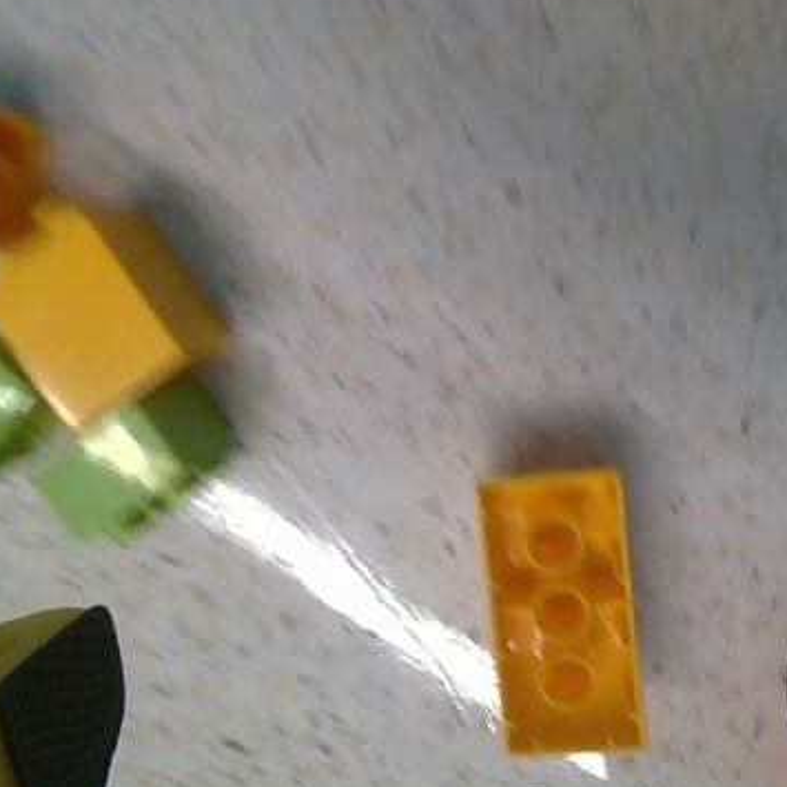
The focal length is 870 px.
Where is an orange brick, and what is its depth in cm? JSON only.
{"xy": [566, 606], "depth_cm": 18.9}
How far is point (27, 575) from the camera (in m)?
0.23
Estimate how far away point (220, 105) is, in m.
0.21
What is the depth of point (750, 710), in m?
0.21
